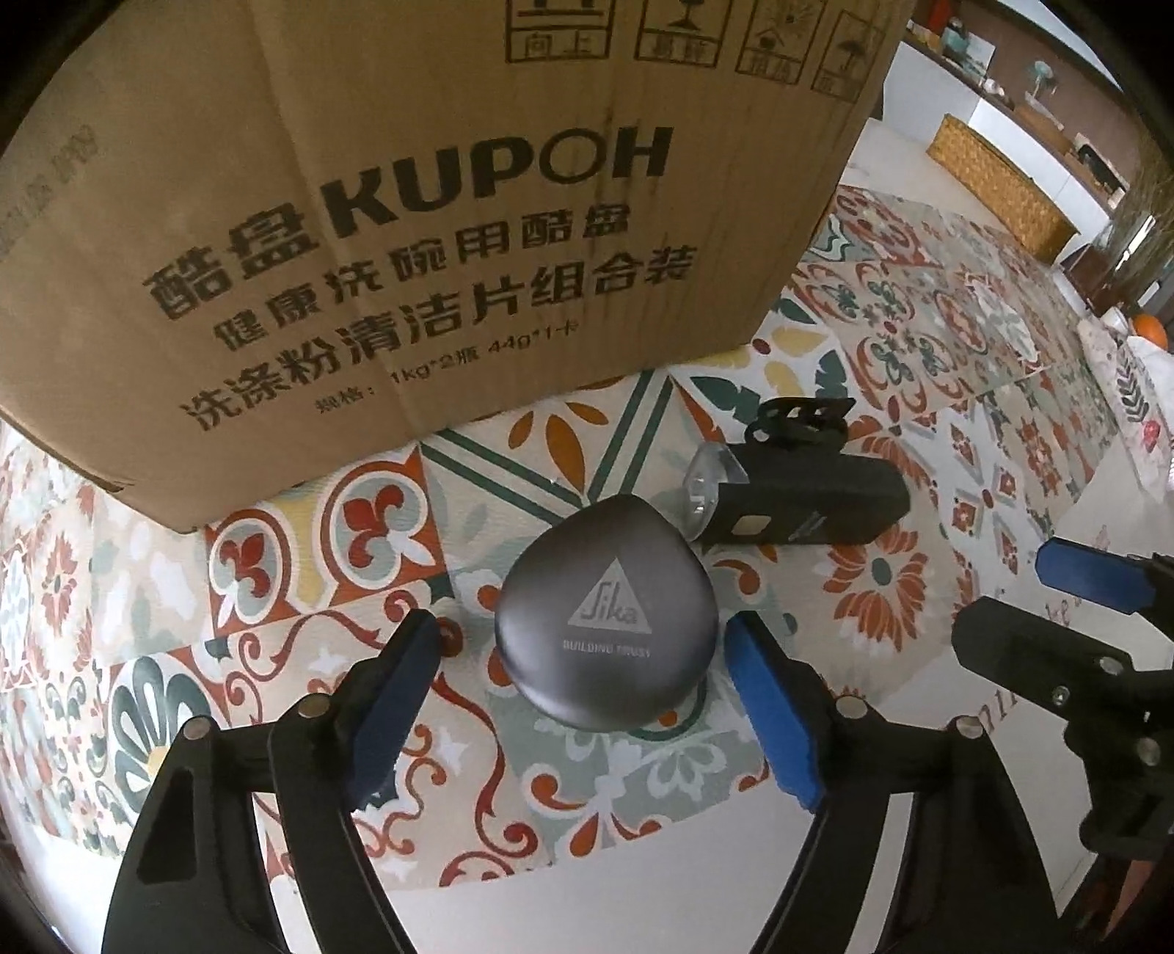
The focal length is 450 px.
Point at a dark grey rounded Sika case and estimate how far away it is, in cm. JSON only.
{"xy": [605, 624], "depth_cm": 9.7}
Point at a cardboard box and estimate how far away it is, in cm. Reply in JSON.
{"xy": [295, 240], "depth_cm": 5.8}
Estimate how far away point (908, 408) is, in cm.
16.2
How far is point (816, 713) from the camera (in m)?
0.069
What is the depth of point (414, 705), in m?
0.092
